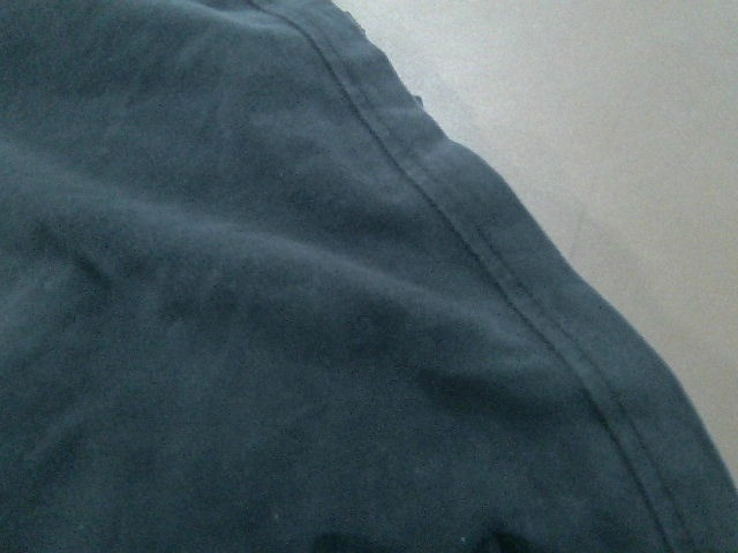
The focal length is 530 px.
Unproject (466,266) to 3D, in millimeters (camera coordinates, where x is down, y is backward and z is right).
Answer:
(-3, -166, 30)

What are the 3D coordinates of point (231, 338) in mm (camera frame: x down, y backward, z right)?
(20, -166, -43)

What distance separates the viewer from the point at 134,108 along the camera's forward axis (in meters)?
0.205

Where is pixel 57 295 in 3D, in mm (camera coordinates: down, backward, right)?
(7, -179, -105)

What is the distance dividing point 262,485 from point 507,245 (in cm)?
10.0

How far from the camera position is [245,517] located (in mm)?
145

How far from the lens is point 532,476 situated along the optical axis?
0.472 feet

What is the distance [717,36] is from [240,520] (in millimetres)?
260

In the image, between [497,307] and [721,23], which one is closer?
[497,307]

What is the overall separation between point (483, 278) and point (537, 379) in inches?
1.35

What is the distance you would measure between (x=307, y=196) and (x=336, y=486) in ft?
0.304

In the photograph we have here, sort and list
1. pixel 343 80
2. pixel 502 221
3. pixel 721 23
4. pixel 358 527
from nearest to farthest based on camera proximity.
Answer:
pixel 358 527 < pixel 502 221 < pixel 343 80 < pixel 721 23

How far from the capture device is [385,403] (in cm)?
15.5

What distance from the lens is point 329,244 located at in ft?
0.565

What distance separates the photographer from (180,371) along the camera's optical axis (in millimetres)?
163

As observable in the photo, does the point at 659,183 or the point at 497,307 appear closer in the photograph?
the point at 497,307

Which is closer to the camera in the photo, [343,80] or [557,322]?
[557,322]

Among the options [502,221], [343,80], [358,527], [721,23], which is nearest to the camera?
[358,527]

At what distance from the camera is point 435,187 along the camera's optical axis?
17.4 centimetres

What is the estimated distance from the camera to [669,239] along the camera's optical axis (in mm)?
189

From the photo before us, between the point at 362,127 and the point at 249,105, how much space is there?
42mm

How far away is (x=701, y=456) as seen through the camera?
5.62 inches

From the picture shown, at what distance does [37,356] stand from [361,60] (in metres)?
0.151
